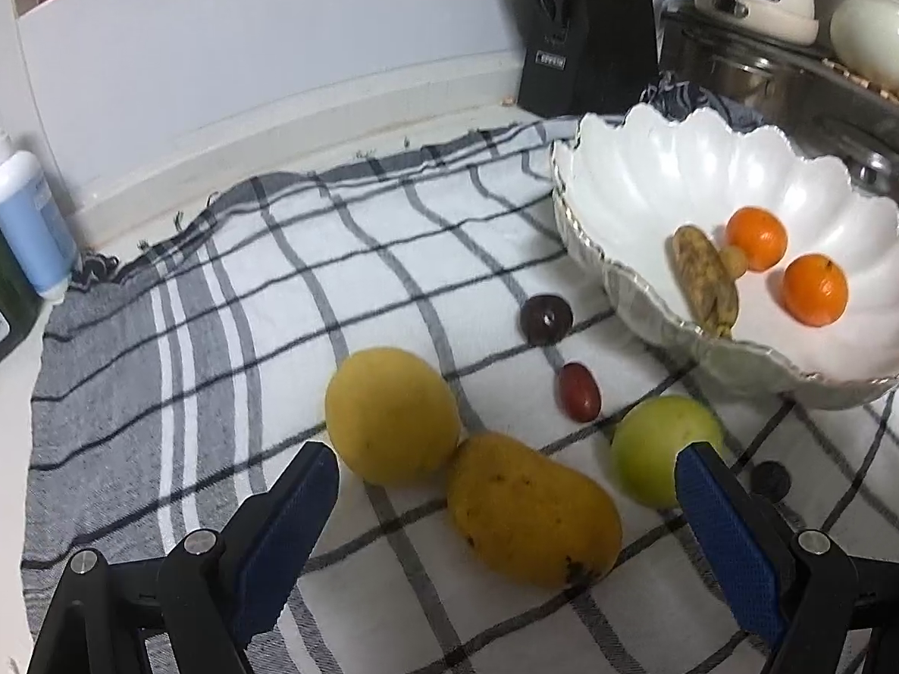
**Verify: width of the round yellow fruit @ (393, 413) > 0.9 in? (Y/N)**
Y.

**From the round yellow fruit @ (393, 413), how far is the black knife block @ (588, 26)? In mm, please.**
Close to 413 mm.

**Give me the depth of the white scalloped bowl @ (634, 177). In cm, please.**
Around 33.7 cm.

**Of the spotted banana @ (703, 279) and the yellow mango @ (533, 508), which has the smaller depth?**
It looks like the yellow mango is nearer.

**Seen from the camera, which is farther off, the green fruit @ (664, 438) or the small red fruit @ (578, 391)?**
The small red fruit is more distant.

